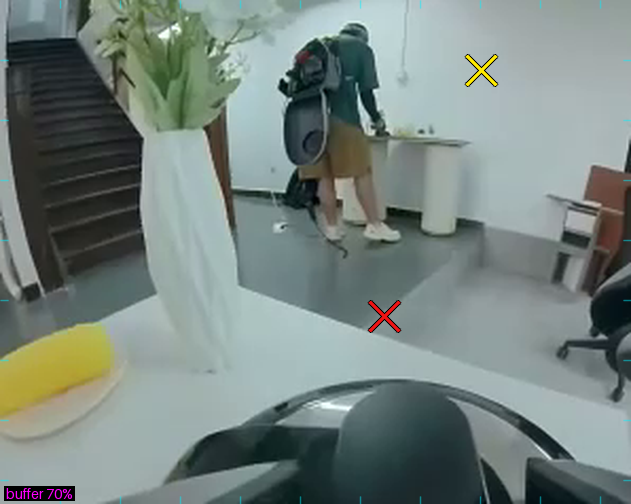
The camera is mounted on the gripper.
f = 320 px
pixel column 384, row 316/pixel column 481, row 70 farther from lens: pixel column 481, row 70
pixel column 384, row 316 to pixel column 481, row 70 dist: 7.5 feet
